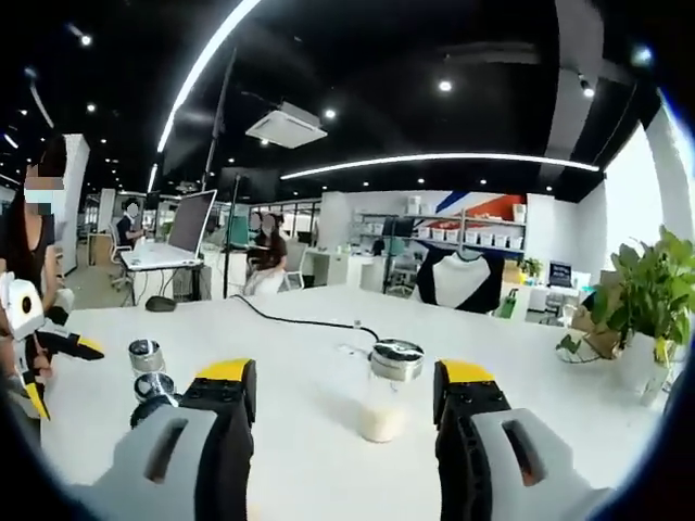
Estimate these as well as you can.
Query: What is the distance between the camera and pixel (495, 127) (metres)? Leave out the unit.
Result: 2.33
Query: Farther one, pixel (508, 303) or pixel (205, 89)?
Result: pixel (508, 303)
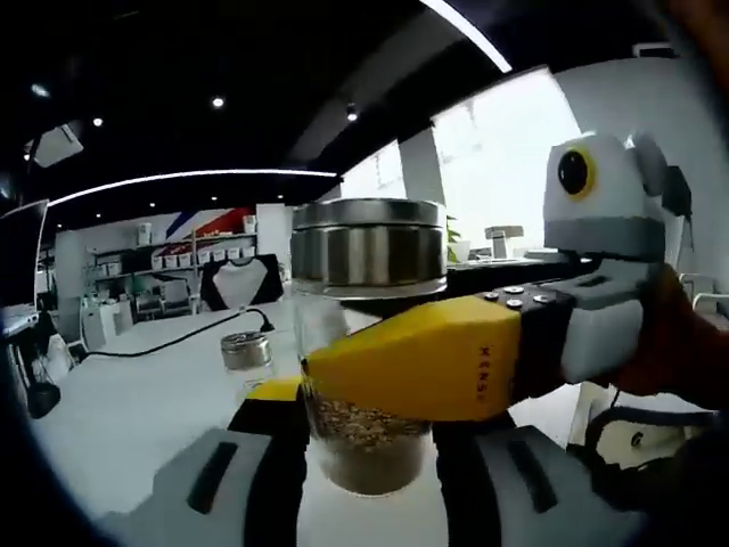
Query: What is the distance between the camera and pixel (185, 247) (metres)? Leave out the unit.
Result: 3.75
Query: Farther one, pixel (418, 163) or pixel (533, 239)?
Result: pixel (418, 163)
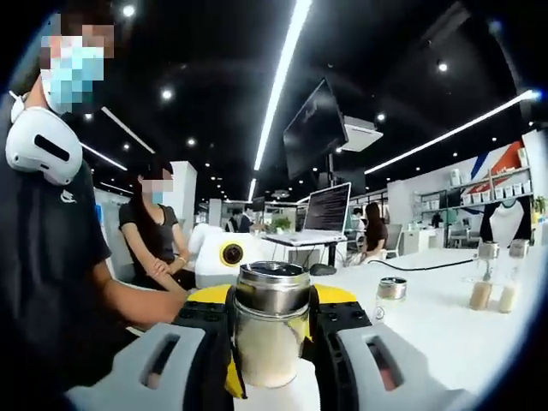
Query: What is the distance between the camera and pixel (290, 274) (metres)? Leave out the unit.
Result: 0.09
Query: Farther one, pixel (220, 281) or pixel (395, 77)?
Result: pixel (395, 77)
